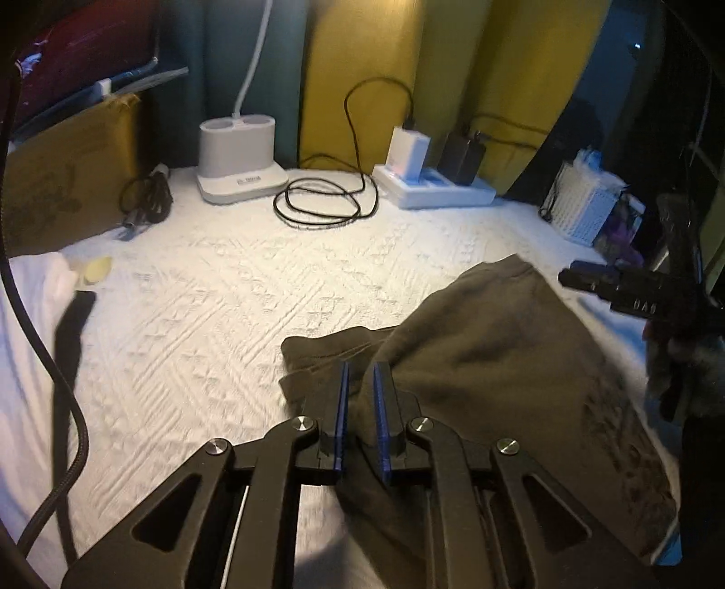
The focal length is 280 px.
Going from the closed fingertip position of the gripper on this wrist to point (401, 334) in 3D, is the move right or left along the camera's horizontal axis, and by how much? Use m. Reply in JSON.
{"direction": "right", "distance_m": 0.023}

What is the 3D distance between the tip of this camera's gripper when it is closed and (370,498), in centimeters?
5.9

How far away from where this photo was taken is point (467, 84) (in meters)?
0.275

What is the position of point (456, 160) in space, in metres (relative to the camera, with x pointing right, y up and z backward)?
(0.126, 0.185, -0.319)

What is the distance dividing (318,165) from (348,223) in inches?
5.54

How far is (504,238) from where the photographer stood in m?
0.322

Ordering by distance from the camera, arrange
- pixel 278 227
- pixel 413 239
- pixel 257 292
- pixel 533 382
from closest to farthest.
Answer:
pixel 533 382, pixel 257 292, pixel 278 227, pixel 413 239

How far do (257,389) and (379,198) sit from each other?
0.259m

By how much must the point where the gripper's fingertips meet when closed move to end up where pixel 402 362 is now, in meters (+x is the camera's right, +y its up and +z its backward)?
(0.023, 0.002, -0.017)

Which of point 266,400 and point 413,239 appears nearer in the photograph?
point 266,400

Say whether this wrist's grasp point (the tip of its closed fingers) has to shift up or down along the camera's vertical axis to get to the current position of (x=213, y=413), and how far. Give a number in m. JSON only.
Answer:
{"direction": "down", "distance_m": 0.025}

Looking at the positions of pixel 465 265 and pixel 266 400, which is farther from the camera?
pixel 465 265

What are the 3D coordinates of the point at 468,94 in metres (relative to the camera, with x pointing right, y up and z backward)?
(0.150, 0.286, -0.289)

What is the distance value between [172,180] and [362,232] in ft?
0.835

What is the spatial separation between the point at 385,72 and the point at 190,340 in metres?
0.321

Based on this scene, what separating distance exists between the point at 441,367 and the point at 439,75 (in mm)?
339

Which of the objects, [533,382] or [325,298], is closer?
[533,382]

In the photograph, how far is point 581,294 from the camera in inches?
10.93

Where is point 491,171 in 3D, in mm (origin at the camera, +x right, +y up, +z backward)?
(211, 210, -382)

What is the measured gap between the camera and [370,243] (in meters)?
0.252

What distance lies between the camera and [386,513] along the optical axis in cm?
9.3

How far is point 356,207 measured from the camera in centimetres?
29.0

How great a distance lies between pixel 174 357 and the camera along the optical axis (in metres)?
0.139

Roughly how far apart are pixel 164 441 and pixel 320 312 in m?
0.129

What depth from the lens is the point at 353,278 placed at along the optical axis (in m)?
0.216

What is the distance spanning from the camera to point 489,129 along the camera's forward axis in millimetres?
325

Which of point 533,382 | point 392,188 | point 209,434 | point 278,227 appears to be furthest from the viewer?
point 392,188
